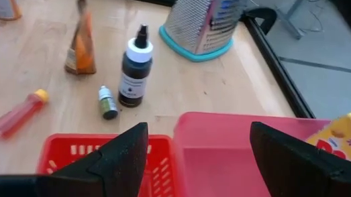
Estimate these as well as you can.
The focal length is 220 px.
gripper move toward the grater @ <207, 13>:
right 1 inch; up 2 inches; forward 11 inches
the brown pouch @ <80, 48> depth estimate:
10 inches
side shift to align with the brown pouch @ <80, 48>:
left 5 inches
the dark dropper bottle @ <135, 70> lateral side:
left
